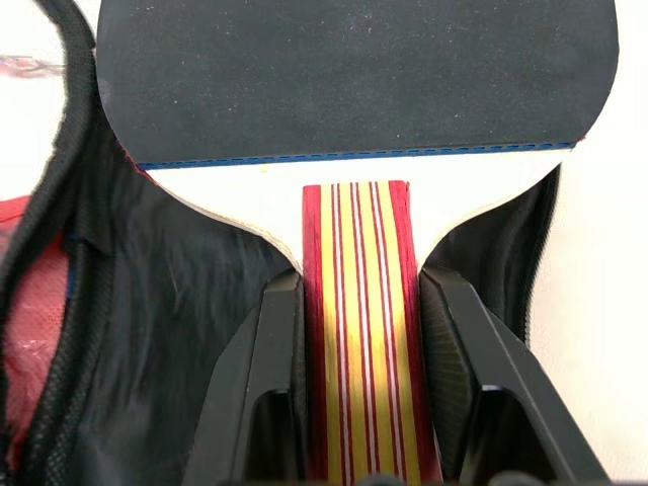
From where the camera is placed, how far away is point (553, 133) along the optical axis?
103 mm

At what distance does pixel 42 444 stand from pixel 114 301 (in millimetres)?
41

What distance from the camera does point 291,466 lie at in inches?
2.50

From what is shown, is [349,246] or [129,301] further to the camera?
[129,301]

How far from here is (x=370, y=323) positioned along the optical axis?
0.081m

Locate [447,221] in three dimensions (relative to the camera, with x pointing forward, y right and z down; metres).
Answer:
(0.096, 0.031, -0.005)

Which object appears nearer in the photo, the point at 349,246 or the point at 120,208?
the point at 349,246

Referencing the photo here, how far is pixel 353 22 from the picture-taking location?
11.1 cm

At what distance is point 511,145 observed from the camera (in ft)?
0.337

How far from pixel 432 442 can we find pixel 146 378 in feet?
0.266

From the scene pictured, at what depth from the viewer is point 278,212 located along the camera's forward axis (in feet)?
0.324

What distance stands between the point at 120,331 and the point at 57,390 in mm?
21

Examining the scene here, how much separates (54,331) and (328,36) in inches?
4.54

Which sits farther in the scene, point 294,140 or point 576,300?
point 576,300

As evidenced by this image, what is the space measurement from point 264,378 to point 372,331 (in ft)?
0.089

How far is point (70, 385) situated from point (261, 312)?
2.96 inches

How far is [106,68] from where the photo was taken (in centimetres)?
11.5

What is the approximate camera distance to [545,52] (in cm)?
10.7

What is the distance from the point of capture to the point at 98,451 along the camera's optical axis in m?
0.105

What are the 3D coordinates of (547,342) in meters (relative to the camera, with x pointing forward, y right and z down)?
(0.134, 0.077, 0.033)

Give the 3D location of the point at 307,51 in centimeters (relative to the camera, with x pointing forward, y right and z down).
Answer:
(11.0, -0.3, -5.3)
